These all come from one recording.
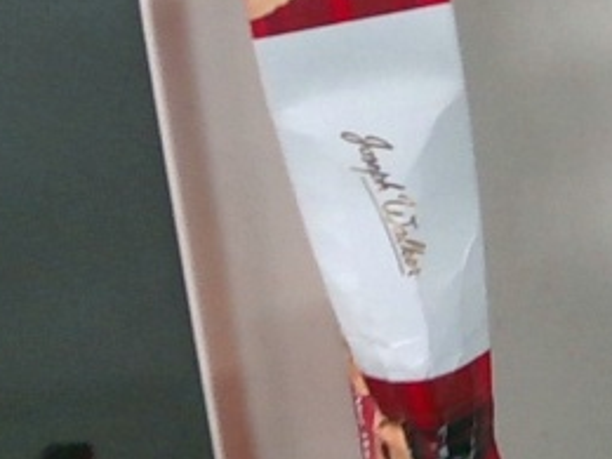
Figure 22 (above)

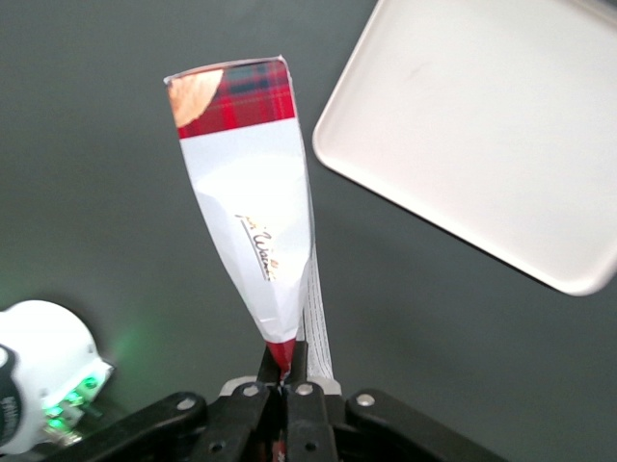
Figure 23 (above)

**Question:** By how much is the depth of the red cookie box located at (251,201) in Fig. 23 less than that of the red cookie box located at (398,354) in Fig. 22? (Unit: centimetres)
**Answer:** 6.3 cm

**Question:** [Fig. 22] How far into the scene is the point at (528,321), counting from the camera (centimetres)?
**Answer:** 25.8 cm

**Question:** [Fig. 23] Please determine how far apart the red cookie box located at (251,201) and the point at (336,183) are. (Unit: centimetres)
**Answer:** 29.8 cm

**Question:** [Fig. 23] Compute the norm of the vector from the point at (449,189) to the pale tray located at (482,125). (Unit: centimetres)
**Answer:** 7.3 cm

